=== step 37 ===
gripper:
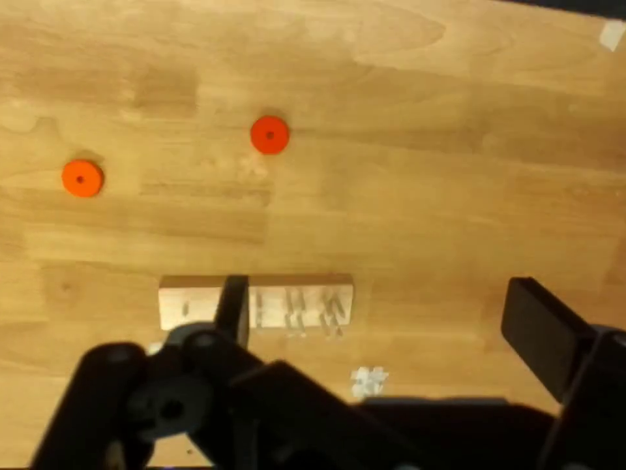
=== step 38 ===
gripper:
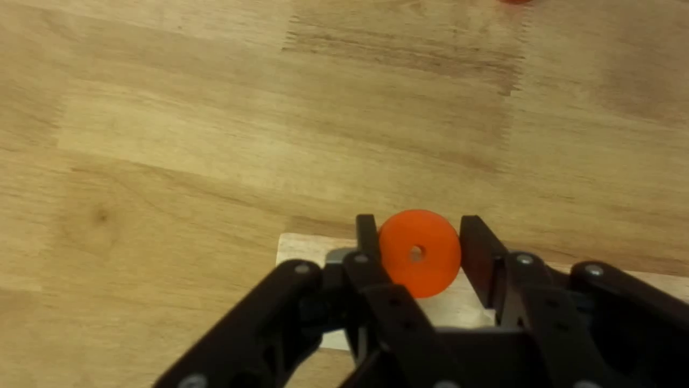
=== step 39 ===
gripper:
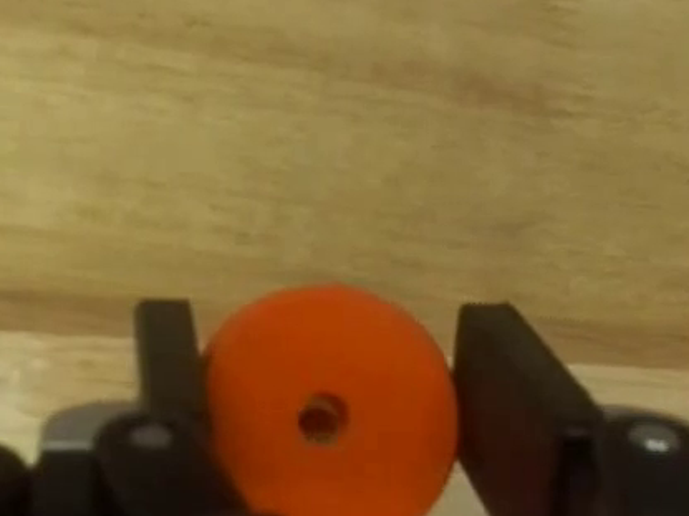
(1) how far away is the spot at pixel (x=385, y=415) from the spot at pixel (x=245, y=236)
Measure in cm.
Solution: About 5.1 centimeters.
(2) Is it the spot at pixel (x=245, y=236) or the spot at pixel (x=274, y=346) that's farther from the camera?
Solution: The spot at pixel (x=245, y=236).
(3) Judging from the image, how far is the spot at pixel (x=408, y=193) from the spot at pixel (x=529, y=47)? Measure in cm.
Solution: About 3.5 centimeters.
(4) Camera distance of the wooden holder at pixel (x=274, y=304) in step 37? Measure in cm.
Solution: About 53.6 centimeters.
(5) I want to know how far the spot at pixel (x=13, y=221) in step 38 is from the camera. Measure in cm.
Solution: About 20.9 centimeters.
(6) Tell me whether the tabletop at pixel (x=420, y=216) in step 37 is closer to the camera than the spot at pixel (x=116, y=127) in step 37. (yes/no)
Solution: No.
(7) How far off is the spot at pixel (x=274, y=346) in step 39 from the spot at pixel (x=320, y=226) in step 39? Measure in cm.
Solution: About 4.7 centimeters.
